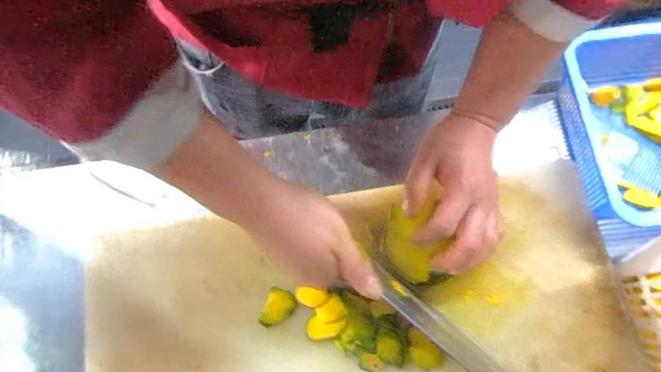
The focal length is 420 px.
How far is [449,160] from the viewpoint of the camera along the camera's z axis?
382mm

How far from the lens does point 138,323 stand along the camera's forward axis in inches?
17.11

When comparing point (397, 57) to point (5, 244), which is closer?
point (397, 57)

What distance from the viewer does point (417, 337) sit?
1.364 ft

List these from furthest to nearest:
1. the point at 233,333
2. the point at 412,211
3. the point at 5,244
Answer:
the point at 5,244, the point at 233,333, the point at 412,211

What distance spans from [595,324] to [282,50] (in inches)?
16.58

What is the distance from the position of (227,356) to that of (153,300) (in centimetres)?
9.6

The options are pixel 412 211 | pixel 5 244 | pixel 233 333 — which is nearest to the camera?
pixel 412 211

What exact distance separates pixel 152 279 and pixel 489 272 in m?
0.358

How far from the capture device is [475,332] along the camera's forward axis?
43.1 cm

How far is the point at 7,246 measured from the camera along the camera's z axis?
1.578 ft

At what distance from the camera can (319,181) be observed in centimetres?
49.9

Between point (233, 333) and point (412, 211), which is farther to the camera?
point (233, 333)

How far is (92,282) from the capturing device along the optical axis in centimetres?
45.6

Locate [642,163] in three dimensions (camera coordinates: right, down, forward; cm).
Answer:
(37.9, -2.7, 49.8)

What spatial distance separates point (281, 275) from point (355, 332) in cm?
9.7

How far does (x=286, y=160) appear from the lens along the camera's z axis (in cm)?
50.9

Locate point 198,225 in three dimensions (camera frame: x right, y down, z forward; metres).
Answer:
(-0.147, 0.044, 0.482)

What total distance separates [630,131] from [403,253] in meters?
0.335

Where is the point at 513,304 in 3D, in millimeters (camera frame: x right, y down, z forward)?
(197, 128, 443)

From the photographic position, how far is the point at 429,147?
15.65 inches

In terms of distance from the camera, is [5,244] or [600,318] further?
[5,244]

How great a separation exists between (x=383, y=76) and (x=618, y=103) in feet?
1.048
